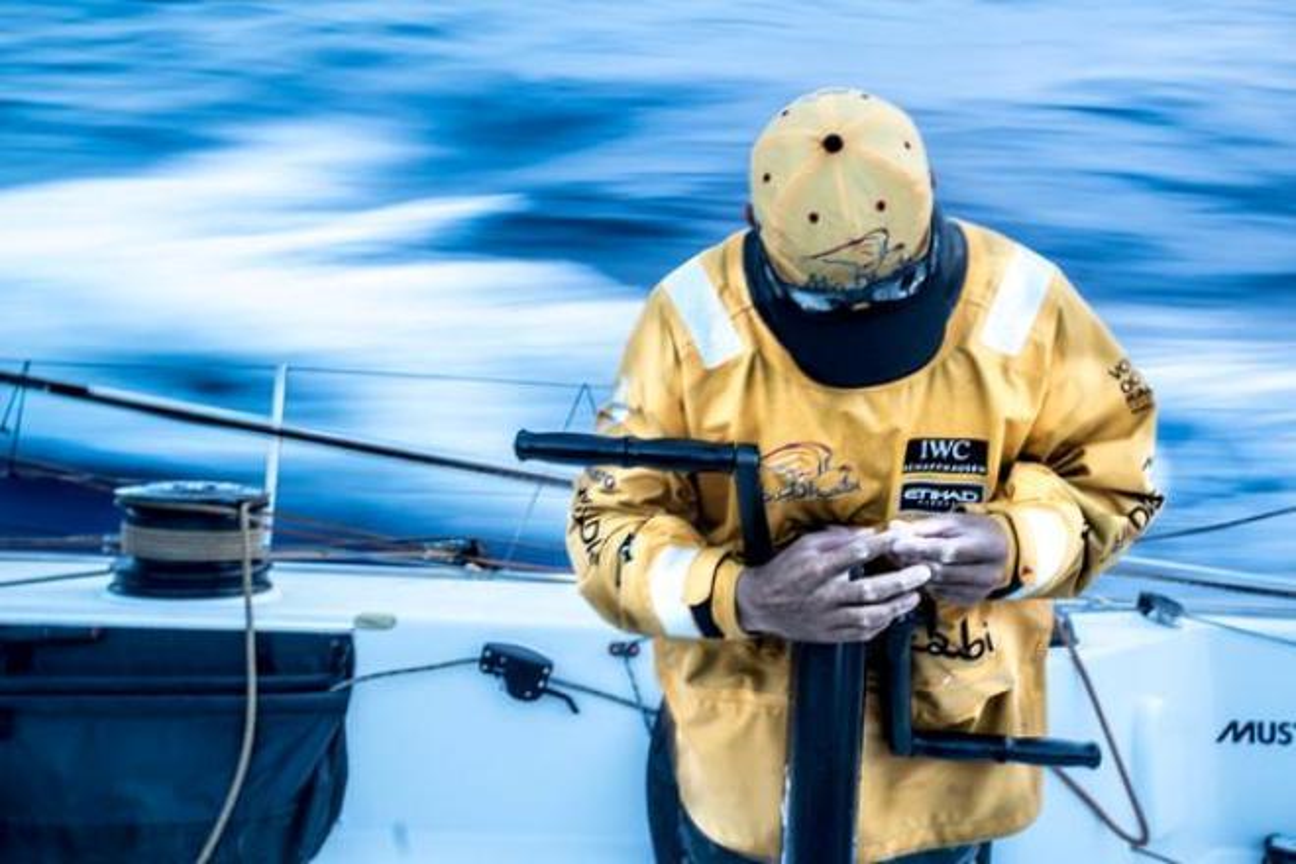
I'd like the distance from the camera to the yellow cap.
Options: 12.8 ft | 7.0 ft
7.0 ft
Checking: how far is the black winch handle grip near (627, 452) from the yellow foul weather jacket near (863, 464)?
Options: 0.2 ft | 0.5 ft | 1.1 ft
1.1 ft
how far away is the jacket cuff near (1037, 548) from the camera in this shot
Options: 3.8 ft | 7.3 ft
7.3 ft
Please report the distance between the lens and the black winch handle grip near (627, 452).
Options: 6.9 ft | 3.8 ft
6.9 ft
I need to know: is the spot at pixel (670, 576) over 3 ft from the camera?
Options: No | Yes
Yes
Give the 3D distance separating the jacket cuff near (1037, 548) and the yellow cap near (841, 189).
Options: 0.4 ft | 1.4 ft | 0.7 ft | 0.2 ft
1.4 ft
